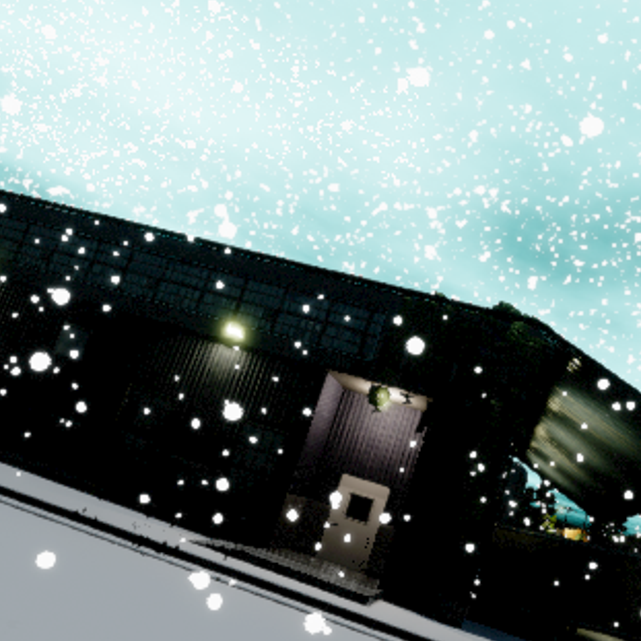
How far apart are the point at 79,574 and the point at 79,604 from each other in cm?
178

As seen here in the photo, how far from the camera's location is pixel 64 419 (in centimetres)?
1943

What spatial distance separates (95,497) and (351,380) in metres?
7.65

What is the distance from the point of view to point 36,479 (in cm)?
1807

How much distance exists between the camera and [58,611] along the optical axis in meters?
7.98

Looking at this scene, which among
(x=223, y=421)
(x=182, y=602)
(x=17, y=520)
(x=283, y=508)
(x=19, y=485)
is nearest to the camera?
(x=182, y=602)

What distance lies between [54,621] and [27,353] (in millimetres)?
14272

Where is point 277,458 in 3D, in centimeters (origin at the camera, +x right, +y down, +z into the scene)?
(-110, 380, 1767)

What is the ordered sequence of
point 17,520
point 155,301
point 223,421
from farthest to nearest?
point 155,301 → point 223,421 → point 17,520

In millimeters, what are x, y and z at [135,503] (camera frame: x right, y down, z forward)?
(-4973, 5084, 18069)

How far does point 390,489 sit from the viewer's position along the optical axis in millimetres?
18396

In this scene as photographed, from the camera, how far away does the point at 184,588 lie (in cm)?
1141

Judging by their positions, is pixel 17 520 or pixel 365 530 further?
pixel 365 530

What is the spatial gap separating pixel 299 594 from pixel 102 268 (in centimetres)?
1230

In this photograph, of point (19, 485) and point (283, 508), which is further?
point (283, 508)

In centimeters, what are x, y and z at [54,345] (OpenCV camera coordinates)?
(-781, 86, 2031)

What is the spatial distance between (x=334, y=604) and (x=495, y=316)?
846 centimetres

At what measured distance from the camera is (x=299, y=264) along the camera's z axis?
19.1m

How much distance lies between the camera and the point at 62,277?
69.0ft

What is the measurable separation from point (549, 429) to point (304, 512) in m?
11.9

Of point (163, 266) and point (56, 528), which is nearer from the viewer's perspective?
point (56, 528)

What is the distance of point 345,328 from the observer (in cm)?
1840

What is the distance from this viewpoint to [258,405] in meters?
18.1
